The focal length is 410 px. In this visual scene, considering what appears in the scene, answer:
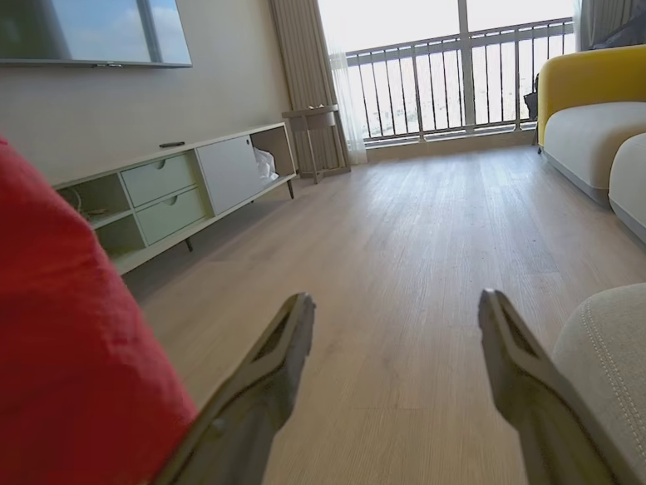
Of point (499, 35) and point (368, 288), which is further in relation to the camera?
point (499, 35)

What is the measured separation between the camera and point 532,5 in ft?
9.47

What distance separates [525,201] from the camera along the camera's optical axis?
182.7 cm

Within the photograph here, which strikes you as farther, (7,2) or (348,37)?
(348,37)

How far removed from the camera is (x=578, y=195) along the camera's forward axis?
5.767 ft

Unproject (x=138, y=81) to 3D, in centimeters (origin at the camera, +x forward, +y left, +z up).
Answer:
(207.7, 86.0, 75.6)

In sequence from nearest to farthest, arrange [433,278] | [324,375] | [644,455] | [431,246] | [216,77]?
[644,455] → [324,375] → [433,278] → [431,246] → [216,77]

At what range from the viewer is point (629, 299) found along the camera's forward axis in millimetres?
406

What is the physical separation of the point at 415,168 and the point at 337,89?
3.014ft

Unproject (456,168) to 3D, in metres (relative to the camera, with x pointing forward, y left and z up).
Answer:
(2.754, -0.925, 0.511)

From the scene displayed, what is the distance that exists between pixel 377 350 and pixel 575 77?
217.6 cm

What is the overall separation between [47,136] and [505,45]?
3046 millimetres

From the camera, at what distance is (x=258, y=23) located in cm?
309.8

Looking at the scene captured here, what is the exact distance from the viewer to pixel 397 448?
73.9cm

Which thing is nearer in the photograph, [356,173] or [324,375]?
[324,375]

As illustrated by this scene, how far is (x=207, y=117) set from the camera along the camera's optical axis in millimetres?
2523

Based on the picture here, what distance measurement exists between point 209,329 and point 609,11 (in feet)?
10.95

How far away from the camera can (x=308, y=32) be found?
322.0 cm

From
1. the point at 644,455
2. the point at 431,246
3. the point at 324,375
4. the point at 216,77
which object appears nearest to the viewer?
the point at 644,455

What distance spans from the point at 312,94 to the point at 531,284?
2.68 meters

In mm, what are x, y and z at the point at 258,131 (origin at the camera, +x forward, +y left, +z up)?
(2593, 381, 670)

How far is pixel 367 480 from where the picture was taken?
0.70m

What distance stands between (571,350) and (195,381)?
0.93m
